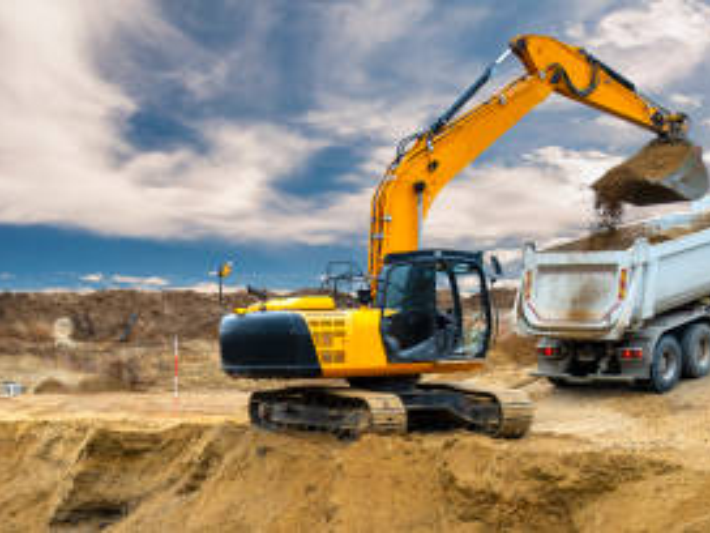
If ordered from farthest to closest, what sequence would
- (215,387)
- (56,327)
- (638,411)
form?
(56,327)
(215,387)
(638,411)

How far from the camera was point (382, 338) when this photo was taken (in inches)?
353

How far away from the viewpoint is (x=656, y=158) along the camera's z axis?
14274mm

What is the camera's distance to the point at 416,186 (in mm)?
11177

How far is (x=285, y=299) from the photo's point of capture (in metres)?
9.60

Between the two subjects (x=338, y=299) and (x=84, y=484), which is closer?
(x=338, y=299)

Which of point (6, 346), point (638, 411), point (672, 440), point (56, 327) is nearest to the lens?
point (672, 440)

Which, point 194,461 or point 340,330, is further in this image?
point 194,461

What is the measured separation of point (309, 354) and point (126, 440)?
4.67 meters

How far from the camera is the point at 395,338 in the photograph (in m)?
9.19

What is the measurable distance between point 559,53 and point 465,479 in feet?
24.1

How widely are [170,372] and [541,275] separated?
13.7 m

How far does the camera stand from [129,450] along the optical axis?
40.3 feet

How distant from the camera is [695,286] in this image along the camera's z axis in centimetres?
1382

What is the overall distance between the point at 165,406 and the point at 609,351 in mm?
7727

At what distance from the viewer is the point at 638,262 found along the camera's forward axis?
12848 millimetres

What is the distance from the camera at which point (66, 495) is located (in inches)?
473

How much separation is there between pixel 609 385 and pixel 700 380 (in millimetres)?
1266

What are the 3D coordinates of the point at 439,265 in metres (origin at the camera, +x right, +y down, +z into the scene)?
(0.84, -0.01, 9.32)

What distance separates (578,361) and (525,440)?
4.90 meters

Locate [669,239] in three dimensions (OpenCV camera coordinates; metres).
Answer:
(4.63, -0.41, 14.04)

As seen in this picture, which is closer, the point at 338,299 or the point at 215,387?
the point at 338,299

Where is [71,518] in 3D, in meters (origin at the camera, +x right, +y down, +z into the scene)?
(-3.93, 3.50, 12.13)
